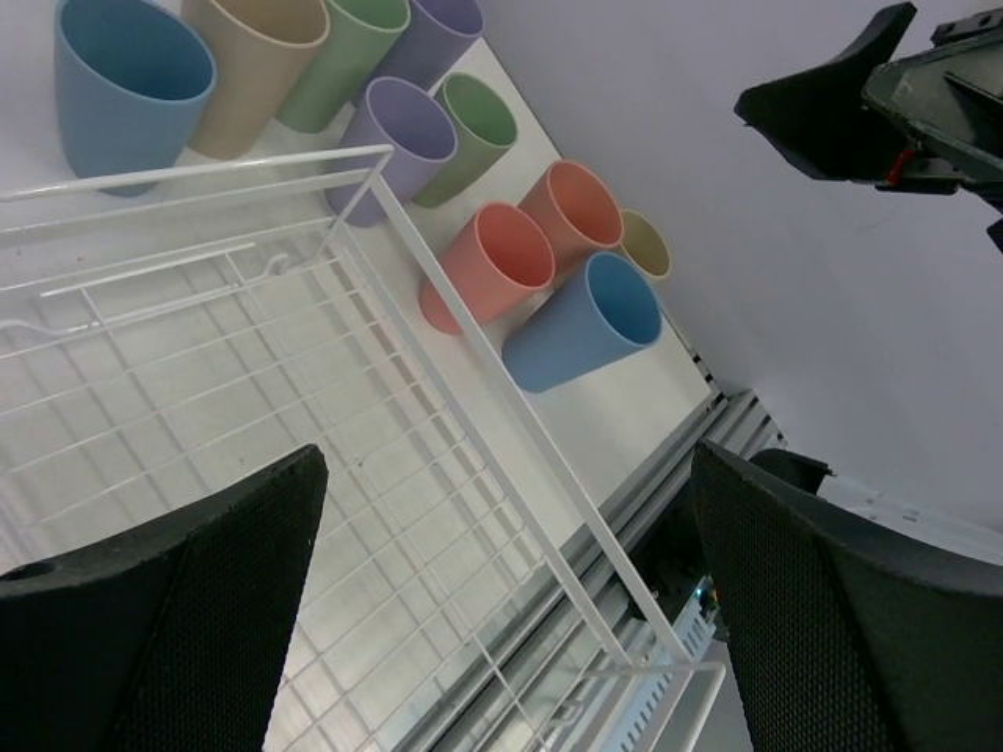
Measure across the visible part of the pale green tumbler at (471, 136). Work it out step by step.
Real size ≈ 9.7 cm
Endpoints: (460, 193), (483, 83)
Size in the image = √((483 − 460)² + (193 − 83)²) = 112 px
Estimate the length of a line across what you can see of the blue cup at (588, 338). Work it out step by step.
Real size ≈ 7.2 cm
Endpoints: (549, 299), (612, 363)
Size in the image = √((612 − 549)² + (363 − 299)²) = 90 px
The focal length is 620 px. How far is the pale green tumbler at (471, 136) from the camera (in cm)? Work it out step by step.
Depth = focal length × real size ÷ size in the image = 620 × 9.7 ÷ 112 = 53.7 cm
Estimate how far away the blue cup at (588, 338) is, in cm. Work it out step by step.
Depth = focal length × real size ÷ size in the image = 620 × 7.2 ÷ 90 = 49.6 cm
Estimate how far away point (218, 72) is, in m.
0.390
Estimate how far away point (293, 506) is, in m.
0.127
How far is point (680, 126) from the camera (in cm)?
75.8
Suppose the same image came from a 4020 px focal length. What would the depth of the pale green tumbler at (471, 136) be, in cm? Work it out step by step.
Depth = focal length × real size ÷ size in the image = 4020 × 9.7 ÷ 112 = 348.2 cm
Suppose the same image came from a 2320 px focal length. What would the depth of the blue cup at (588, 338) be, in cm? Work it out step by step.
Depth = focal length × real size ÷ size in the image = 2320 × 7.2 ÷ 90 = 185.6 cm
